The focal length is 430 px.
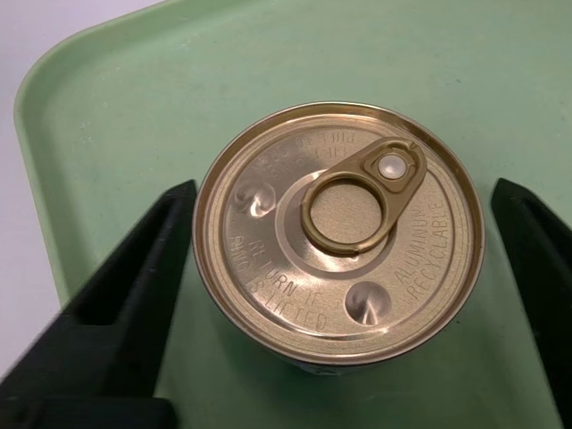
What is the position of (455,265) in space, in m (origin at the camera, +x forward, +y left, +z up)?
(0.092, -0.037, -0.011)

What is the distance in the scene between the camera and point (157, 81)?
17.0cm

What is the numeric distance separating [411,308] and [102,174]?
11.5 centimetres

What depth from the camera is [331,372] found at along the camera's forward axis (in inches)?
4.56

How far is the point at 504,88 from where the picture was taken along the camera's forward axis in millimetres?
156

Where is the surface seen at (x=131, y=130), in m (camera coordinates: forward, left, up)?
(0.161, 0.057, 0.031)

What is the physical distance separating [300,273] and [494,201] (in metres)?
0.058

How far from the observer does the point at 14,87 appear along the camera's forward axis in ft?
0.586

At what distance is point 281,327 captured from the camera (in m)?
0.090

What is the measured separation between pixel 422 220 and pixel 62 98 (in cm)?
14.5

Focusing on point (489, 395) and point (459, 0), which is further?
point (459, 0)

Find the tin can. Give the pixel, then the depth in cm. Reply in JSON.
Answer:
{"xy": [339, 232], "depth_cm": 9.9}

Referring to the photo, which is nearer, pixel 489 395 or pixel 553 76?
pixel 489 395

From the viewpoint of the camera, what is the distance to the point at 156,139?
15.8cm

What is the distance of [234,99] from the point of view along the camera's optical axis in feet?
0.536

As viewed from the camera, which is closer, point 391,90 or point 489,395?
point 489,395

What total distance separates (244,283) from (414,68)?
0.376 ft

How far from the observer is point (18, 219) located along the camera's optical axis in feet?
0.493
